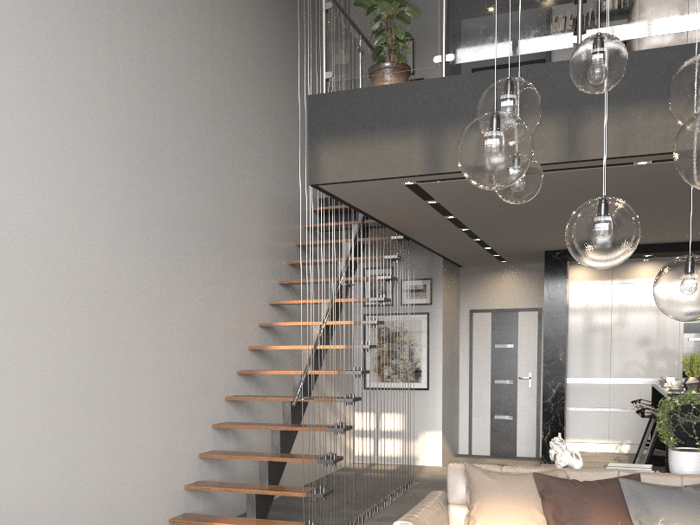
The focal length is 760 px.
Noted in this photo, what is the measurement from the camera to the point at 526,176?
296 centimetres

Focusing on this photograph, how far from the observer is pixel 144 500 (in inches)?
206

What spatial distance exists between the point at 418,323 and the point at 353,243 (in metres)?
3.40

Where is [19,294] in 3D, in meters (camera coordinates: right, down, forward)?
(-1.88, 0.18, 4.28)

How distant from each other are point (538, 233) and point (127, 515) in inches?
191

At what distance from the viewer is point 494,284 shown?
35.2 feet

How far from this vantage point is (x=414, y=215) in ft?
22.0

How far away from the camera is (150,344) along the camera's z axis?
548 cm

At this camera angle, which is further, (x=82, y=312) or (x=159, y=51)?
(x=159, y=51)

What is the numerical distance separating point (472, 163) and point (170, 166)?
12.9 ft

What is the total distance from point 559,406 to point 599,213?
6.83 meters

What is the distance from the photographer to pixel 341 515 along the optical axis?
6000mm

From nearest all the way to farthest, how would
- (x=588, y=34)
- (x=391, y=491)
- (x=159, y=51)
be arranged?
1. (x=588, y=34)
2. (x=159, y=51)
3. (x=391, y=491)

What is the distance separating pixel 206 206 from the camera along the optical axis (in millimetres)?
6445

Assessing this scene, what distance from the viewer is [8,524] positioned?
3.98 m

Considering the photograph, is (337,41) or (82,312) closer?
(82,312)

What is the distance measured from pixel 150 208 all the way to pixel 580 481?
11.5 feet

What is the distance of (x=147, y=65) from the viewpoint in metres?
5.77

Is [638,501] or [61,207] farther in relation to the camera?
[61,207]

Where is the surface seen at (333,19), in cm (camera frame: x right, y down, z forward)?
(-12, -161, 557)

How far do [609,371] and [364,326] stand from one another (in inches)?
121

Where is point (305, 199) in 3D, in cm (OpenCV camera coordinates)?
(-50, -67, 858)

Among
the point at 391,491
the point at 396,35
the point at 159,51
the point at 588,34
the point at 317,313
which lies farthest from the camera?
the point at 317,313
